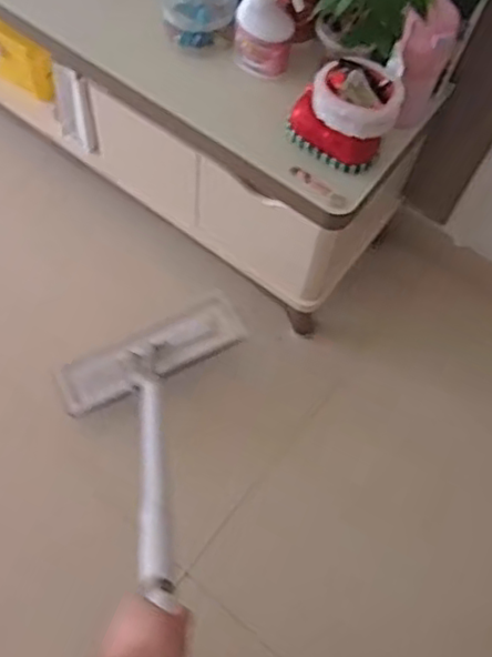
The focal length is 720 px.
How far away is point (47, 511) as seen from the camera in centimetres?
183.5

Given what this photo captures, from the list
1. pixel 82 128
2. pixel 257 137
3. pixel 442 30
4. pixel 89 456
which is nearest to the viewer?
pixel 442 30

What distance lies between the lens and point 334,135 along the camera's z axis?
0.973m

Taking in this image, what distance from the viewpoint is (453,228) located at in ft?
4.508

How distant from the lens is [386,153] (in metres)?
1.028

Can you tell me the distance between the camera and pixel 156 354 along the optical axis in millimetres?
1298

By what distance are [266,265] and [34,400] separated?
30.90 inches

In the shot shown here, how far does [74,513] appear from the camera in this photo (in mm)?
1840

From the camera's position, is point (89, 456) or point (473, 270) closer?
point (473, 270)

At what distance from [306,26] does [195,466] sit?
2.443ft

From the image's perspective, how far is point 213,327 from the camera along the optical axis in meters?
1.319

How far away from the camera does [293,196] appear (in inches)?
42.48

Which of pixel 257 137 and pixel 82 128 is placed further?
pixel 82 128

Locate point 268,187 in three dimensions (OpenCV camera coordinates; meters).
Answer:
(0.034, -0.221, 1.108)

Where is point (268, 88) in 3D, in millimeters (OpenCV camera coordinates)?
(35, -375, 1096)

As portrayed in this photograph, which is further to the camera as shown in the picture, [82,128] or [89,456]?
[89,456]

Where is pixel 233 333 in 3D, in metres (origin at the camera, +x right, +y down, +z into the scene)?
(-0.026, 0.005, 1.305)

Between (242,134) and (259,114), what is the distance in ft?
0.148

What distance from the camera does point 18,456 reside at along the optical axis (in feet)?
6.081

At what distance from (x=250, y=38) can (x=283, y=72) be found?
0.075 metres

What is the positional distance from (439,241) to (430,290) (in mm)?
105

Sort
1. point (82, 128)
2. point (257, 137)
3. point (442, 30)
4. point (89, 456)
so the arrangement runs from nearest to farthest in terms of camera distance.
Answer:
1. point (442, 30)
2. point (257, 137)
3. point (82, 128)
4. point (89, 456)

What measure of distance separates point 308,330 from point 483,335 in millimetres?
348
